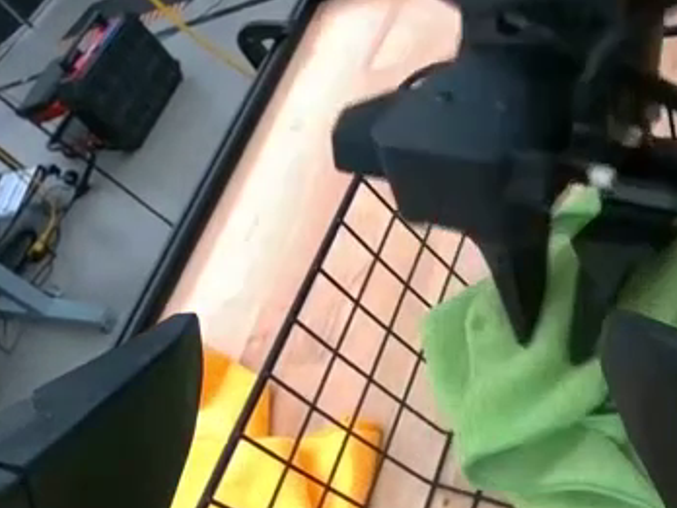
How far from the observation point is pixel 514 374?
0.265 metres

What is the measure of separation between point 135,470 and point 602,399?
21.5cm

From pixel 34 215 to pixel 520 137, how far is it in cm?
345.7

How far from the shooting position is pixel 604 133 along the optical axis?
0.190 meters

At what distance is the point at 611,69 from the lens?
18.4cm

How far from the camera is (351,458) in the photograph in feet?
1.254

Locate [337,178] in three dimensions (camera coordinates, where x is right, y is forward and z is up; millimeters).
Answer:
(-1, 565, 68)

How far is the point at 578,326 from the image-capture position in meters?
0.256

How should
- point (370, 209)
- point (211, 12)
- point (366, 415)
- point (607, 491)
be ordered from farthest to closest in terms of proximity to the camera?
1. point (211, 12)
2. point (370, 209)
3. point (366, 415)
4. point (607, 491)

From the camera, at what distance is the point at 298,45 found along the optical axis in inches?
29.84

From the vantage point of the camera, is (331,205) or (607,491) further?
(331,205)

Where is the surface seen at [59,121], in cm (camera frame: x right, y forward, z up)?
(-154.0, 345.6, 73.1)

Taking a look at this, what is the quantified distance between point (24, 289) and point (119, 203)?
0.700m

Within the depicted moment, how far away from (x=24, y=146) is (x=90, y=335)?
1827 mm

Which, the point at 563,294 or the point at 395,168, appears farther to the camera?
the point at 563,294

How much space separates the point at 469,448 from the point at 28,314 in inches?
104.83

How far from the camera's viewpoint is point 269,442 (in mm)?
413

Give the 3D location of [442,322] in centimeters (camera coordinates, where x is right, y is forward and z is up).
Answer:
(5.4, 33.0, -3.5)

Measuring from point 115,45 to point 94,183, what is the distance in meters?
0.725

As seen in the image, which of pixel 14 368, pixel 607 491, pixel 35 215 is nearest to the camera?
pixel 607 491

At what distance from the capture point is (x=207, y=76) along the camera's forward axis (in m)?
3.425

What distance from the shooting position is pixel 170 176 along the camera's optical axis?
2.956 m

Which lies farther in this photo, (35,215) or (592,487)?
(35,215)
